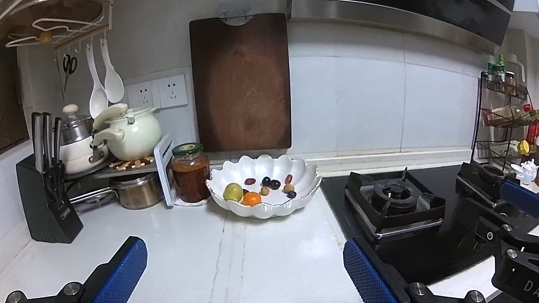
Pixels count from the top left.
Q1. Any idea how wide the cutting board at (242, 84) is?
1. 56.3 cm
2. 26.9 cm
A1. 2

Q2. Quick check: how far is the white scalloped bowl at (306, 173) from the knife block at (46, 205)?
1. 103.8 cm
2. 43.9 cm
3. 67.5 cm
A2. 3

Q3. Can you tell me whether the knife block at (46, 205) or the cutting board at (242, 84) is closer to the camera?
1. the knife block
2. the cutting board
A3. 1

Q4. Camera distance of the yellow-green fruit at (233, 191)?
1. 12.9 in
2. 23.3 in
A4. 2

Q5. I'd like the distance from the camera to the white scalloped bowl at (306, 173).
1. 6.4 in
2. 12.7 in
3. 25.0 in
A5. 3

